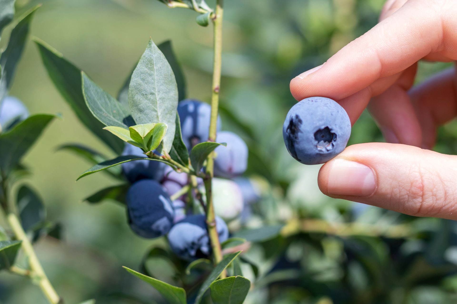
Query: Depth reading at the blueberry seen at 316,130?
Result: 17 centimeters
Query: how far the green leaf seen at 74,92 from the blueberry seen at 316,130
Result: 7 centimeters
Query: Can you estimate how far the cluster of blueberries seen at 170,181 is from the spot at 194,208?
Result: 1 centimeter
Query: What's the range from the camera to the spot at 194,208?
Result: 20 centimeters
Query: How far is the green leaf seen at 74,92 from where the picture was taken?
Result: 19 centimeters
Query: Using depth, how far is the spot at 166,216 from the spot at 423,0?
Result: 11 centimeters
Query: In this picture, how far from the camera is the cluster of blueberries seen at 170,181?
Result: 20 centimeters
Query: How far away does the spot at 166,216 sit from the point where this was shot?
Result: 18 centimeters
